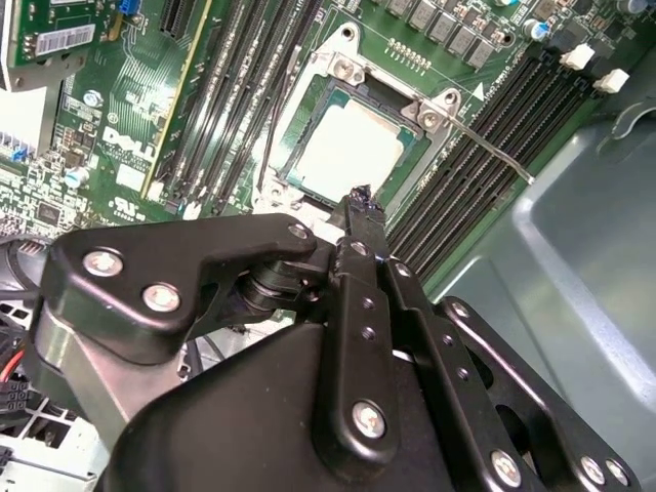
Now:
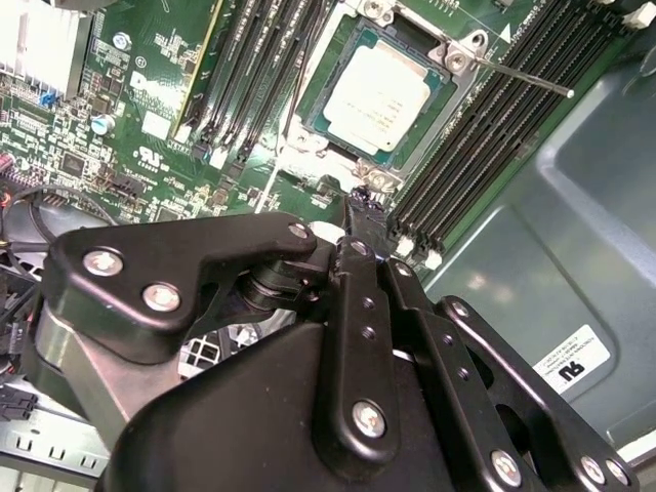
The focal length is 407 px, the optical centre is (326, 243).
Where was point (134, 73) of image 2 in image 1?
[107, 128]
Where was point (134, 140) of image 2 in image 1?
[109, 191]
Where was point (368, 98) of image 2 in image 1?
[341, 155]
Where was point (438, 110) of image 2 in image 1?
[413, 163]
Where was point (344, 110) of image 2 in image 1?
[318, 165]
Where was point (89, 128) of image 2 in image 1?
[63, 180]
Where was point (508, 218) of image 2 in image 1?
[485, 270]
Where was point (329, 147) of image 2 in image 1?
[304, 199]
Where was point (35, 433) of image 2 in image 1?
[10, 482]
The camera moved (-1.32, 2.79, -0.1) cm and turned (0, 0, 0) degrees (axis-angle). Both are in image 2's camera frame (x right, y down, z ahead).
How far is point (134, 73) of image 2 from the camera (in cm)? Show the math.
Match in image 1: (107, 128)
Lens distortion: small
Corrected for the turn = (107, 128) rotated by (0, 0, 0) degrees = (107, 128)
Shift in y = 128 − 73 = 55 px
Pixels from centre = 128 − 243 = -115 px
Depth = (focal length × move down − pixels from centre × move ahead) ÷ shift = (407 × 2.79 − (-115) × (-0.1)) ÷ 55 = (1135.53 − 11.5) ÷ 55 = 1124.03 ÷ 55 = 20.4 cm
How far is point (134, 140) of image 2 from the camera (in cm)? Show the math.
Match in image 1: (109, 191)
Lens distortion: small
Corrected for the turn = (109, 191) rotated by (0, 0, 0) degrees = (109, 191)
Shift in y = 191 − 140 = 51 px
Pixels from centre = 191 − 243 = -52 px
Depth = (focal length × move down − pixels from centre × move ahead) ÷ shift = (407 × 2.79 − (-52) × (-0.1)) ÷ 51 = (1135.53 − 5.2) ÷ 51 = 1130.33 ÷ 51 = 22.2 cm
